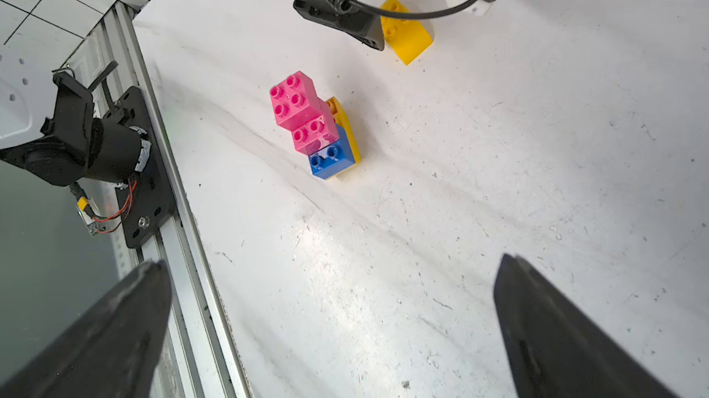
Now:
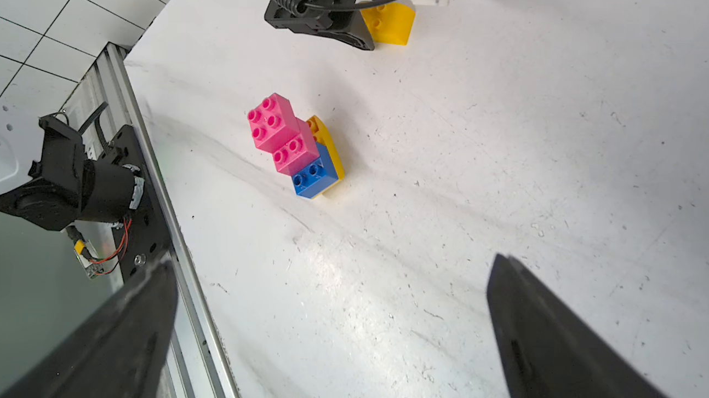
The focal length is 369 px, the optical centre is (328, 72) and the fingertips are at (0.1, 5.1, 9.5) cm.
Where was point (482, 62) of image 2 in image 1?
[511, 60]
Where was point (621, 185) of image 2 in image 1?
[646, 197]
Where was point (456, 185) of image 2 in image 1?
[475, 180]
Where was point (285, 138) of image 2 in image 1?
[307, 117]
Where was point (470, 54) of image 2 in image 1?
[499, 51]
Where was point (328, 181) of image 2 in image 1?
[345, 164]
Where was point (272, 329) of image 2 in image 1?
[277, 302]
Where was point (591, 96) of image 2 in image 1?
[623, 106]
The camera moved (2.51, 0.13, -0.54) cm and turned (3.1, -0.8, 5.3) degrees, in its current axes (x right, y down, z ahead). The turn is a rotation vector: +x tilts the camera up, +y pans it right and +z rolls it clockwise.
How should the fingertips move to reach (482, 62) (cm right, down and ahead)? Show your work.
Match in image 1: (511, 60)
Lens distortion: small
Corrected for the turn = (511, 60) rotated by (-3.1, 0.8, -5.3) degrees = (516, 63)
Disparity in x = 516 - 482 = 34 px
Pixels from centre = 516 - 328 = 188 px
Depth = (focal length × move right - pixels from centre × move ahead) / disparity = (369 × 2.51 - 188 × (-0.54)) / 34 = (926.19 - (-101.52)) / 34 = 1027.71 / 34 = 30.2 cm
Right of the camera = (x - centre x) × depth / focal length = (482 - 328) × 30.2 / 369 = 12.6 cm
Down from the camera = (y - centre y) × depth / focal length = (62 - 72) × 30.2 / 369 = -0.8 cm
Offset = (right, down, depth) - fingertips = (12.6, -0.8, 30.2) - (0.1, 5.1, 9.5) = (12.5, -5.9, 20.7) cm
Would closing now pinch that exact spot? no
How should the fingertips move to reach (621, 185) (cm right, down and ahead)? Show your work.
Match in image 1: (646, 197)
Lens distortion: small
Corrected for the turn = (646, 197) rotated by (-3.1, 0.8, -5.3) degrees = (672, 190)
Disparity in x = 672 - 621 = 51 px
Pixels from centre = 672 - 328 = 344 px
Depth = (focal length × move right - pixels from centre × move ahead) / disparity = (369 × 2.51 - 344 × (-0.54)) / 51 = (926.19 - (-185.76)) / 51 = 1111.95 / 51 = 21.8 cm
Right of the camera ≈ 17.4 cm
Down from the camera ≈ 6.3 cm
Offset = (right, down, depth) - fingertips = (17.4, 6.3, 21.8) - (0.1, 5.1, 9.5) = (17.3, 1.2, 12.3) cm
Would closing now pinch that exact spot? no
